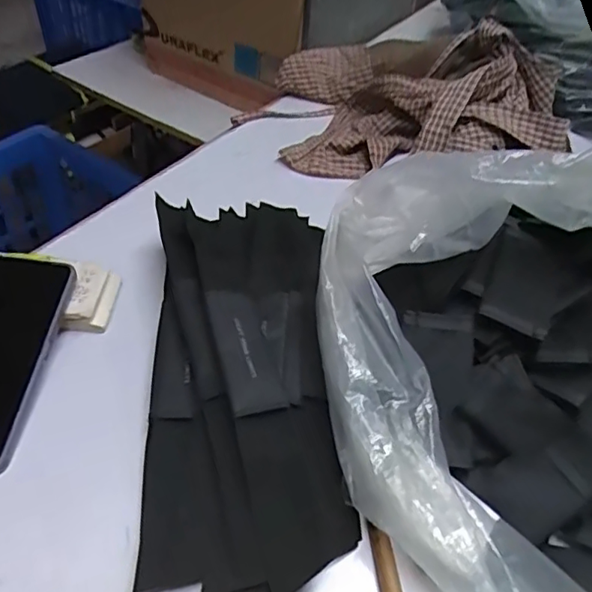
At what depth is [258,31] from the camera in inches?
40.88

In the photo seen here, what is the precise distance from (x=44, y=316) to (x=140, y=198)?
0.196 metres

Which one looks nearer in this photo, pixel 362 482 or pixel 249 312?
pixel 362 482

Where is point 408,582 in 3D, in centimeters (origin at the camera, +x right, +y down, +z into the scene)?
(6.8, 17.3, 34.3)

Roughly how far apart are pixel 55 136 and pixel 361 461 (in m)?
0.960

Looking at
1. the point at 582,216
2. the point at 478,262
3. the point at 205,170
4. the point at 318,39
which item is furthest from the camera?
the point at 318,39

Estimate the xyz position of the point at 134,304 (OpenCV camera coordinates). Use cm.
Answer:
(-13.3, 0.7, 46.7)

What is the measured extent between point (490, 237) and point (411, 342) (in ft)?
0.368

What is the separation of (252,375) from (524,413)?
0.182 metres

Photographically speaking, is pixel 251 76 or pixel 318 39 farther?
pixel 251 76

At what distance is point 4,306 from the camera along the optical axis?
438 mm

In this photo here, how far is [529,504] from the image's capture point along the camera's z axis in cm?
35.1

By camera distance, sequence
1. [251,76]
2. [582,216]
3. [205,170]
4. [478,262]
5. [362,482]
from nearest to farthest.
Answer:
1. [362,482]
2. [582,216]
3. [478,262]
4. [205,170]
5. [251,76]

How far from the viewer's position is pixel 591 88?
29.37 inches

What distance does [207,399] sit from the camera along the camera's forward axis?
0.381m

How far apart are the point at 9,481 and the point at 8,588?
70 millimetres

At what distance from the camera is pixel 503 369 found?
383 mm

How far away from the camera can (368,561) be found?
354mm

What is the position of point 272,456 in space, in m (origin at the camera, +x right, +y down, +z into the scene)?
(-0.015, 0.103, 0.363)

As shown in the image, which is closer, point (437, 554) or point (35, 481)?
point (437, 554)

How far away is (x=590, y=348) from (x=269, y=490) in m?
0.242

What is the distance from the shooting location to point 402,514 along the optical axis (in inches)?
13.10

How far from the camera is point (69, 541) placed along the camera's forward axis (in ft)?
1.142
